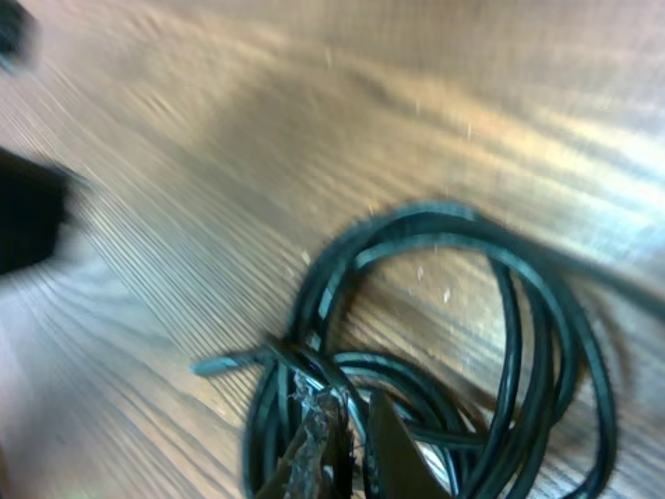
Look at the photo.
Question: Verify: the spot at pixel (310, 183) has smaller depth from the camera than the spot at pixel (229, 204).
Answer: Yes.

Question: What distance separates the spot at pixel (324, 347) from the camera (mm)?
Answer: Approximately 173 mm.

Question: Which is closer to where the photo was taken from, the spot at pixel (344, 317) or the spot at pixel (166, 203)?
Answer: The spot at pixel (344, 317).

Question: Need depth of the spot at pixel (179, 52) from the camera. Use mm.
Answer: Approximately 275 mm.

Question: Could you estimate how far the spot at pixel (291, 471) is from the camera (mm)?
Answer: Approximately 62 mm.

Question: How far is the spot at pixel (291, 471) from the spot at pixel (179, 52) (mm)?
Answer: Approximately 272 mm.

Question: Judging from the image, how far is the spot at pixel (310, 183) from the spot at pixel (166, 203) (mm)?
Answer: Approximately 108 mm.

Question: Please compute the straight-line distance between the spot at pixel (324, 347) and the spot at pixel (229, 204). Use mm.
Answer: Approximately 94 mm.

